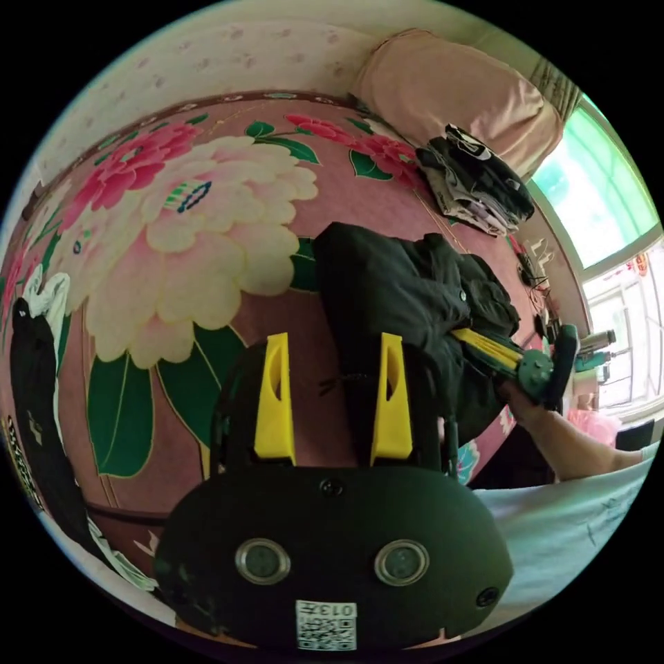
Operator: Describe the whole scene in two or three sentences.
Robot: A gripper with two yellow fingers is held over a bed covered with a pink spread printed with large flowers. Dark clothing lies on the bed near a stack of clothes, and a person's arm reaches in from the right beside a second tool with yellow fingers. Bright windows are on the right side of the room.
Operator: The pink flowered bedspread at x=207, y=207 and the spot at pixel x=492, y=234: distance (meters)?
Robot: 0.91 m
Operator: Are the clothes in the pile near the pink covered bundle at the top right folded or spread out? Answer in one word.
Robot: Folded
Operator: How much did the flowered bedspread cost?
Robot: Can't tell from the photo.
